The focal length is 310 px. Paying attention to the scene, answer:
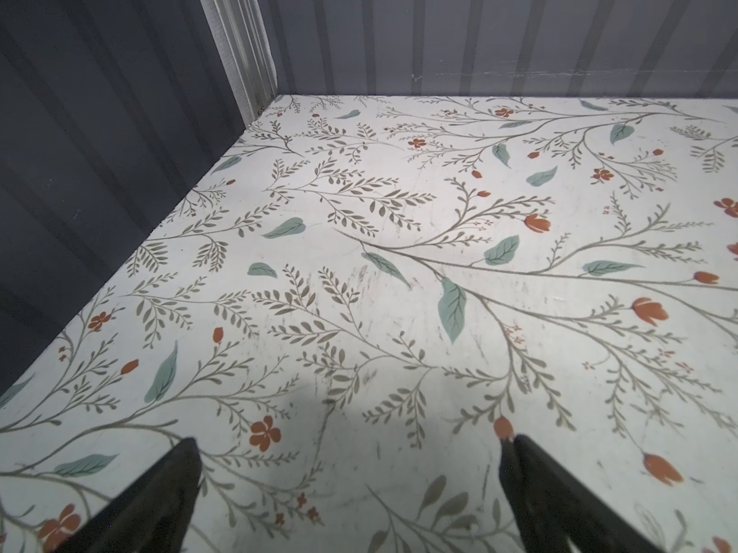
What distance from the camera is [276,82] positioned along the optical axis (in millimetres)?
412

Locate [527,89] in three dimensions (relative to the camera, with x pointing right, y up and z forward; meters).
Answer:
(0.164, 0.183, 0.333)

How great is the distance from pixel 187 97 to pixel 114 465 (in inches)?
13.54

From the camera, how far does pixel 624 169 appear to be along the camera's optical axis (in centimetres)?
23.7

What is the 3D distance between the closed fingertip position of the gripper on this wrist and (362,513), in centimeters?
4.6

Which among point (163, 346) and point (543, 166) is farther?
point (543, 166)

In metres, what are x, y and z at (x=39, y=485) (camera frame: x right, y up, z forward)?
(-0.152, -0.090, 0.135)

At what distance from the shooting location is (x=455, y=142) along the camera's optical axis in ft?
0.919

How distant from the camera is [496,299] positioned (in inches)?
7.02

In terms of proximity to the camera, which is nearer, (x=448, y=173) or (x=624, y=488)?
(x=624, y=488)

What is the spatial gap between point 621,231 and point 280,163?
0.264 m

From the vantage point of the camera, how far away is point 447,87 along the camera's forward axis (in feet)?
1.175

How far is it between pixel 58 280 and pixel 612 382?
371mm

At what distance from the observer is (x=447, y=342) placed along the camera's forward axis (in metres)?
0.164

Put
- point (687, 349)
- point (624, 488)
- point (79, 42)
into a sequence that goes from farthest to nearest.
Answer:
point (79, 42)
point (687, 349)
point (624, 488)

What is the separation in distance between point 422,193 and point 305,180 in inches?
3.96

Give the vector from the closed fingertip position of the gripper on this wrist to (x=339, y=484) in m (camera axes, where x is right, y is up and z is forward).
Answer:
(-0.007, -0.031, 0.034)

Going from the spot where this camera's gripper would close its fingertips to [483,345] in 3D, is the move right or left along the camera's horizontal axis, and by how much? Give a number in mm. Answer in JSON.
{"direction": "right", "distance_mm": 63}

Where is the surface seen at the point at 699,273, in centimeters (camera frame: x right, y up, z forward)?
(17.9, 0.2, 17.9)

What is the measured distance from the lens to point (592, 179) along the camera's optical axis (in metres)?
0.233

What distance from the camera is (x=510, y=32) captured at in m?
0.326

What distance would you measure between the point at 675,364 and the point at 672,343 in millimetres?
11

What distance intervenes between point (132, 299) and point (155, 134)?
192mm

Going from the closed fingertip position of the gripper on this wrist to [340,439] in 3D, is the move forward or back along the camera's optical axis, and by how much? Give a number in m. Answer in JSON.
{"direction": "forward", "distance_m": 0.044}

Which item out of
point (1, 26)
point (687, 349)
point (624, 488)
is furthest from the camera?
point (1, 26)

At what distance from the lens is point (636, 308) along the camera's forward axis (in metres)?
0.168

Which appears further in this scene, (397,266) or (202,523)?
(397,266)
